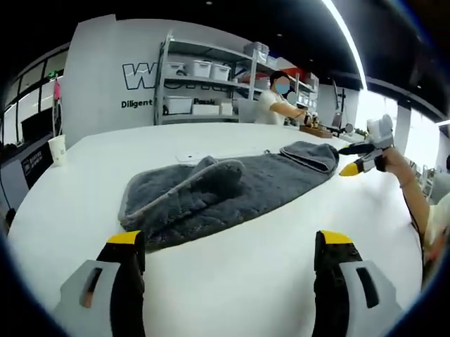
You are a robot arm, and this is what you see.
the grey quilted towel at (180, 203) real width (meters): 0.084
